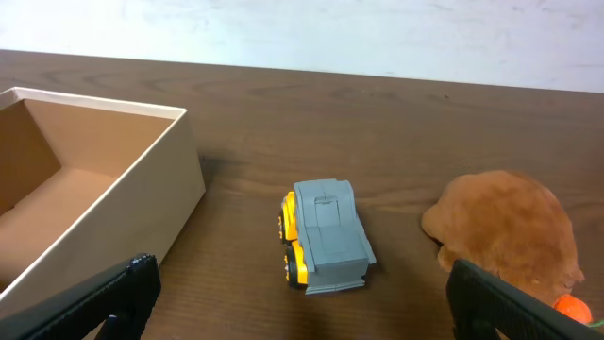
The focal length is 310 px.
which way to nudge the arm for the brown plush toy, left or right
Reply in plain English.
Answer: Should be right.
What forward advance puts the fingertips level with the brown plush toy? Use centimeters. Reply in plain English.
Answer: Looks like 11.8 centimeters.
